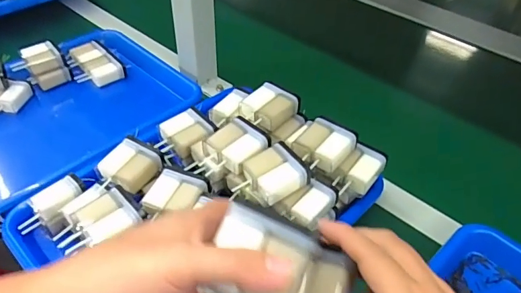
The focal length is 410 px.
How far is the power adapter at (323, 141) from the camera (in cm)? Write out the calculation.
Edges: (340, 126), (308, 162)
Actual size ≈ 4.8 cm
Apparent size = √((340 − 308)² + (162 − 126)²) = 48 px
Distance from the camera = focal length × actual size ÷ apparent size = 410 × 4.8 ÷ 48 = 41.0 cm
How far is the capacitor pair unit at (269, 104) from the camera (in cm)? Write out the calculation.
Edges: (249, 94), (289, 118)
Actual size ≈ 5.2 cm
Apparent size = √((289 − 249)² + (118 − 94)²) = 47 px
Distance from the camera = focal length × actual size ÷ apparent size = 410 × 5.2 ÷ 47 = 45.4 cm
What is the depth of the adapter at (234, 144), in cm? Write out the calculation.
Edges: (208, 177), (263, 132)
Actual size ≈ 7.0 cm
Apparent size = √((263 − 208)² + (177 − 132)²) = 71 px
Distance from the camera = focal length × actual size ÷ apparent size = 410 × 7.0 ÷ 71 = 40.4 cm
